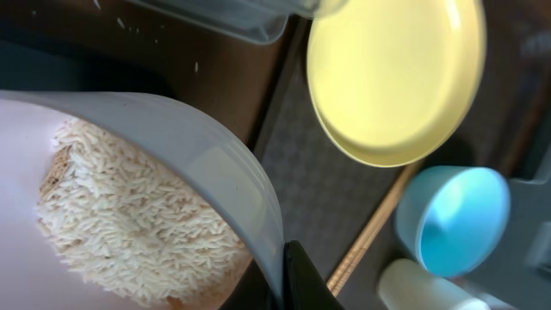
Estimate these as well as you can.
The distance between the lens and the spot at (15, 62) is 16.6 centimetres.
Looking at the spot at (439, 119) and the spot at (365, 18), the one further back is the spot at (439, 119).
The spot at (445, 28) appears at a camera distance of 26.2 centimetres.
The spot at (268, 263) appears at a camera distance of 6.9 centimetres.
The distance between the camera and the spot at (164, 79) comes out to 19.8 centimetres.
